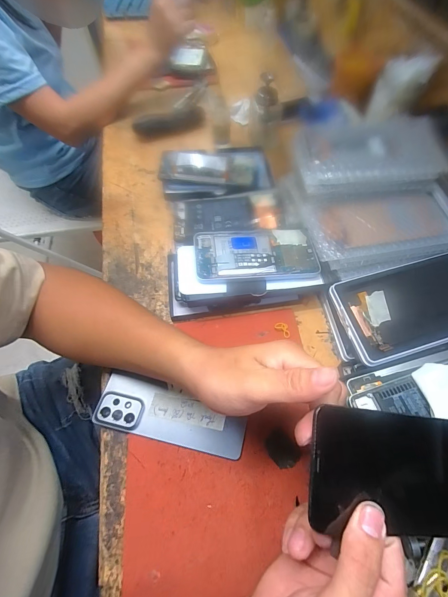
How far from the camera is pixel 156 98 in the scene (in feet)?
1.854

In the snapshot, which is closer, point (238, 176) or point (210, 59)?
point (238, 176)

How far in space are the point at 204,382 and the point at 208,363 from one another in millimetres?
16

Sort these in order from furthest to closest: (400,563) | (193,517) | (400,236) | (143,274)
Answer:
(143,274)
(400,236)
(193,517)
(400,563)

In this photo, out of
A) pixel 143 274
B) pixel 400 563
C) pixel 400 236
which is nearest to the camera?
pixel 400 563

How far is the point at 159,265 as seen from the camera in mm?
420

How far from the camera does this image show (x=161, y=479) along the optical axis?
1.006 feet

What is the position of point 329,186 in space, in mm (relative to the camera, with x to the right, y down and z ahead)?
(128, -136, 336)

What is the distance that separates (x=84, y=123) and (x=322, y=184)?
0.465 meters

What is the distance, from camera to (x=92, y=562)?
40.9 cm

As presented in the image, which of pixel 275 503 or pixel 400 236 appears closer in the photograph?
pixel 275 503

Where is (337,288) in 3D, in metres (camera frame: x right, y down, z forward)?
(0.134, -0.013, 0.339)

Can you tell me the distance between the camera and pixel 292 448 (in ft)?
1.027

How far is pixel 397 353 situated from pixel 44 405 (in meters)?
0.458

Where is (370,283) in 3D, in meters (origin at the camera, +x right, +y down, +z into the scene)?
(0.175, -0.019, 0.341)

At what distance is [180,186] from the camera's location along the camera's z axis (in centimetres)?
45.0

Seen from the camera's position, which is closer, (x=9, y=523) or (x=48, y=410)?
(x=9, y=523)

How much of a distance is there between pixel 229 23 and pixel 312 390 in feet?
3.077

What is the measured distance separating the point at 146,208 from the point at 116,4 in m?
0.686

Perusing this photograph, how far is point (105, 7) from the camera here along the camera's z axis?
731 mm

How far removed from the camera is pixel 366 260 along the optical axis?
33.3 cm

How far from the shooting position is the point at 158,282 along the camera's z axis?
0.408 m

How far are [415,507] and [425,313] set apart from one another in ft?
0.638
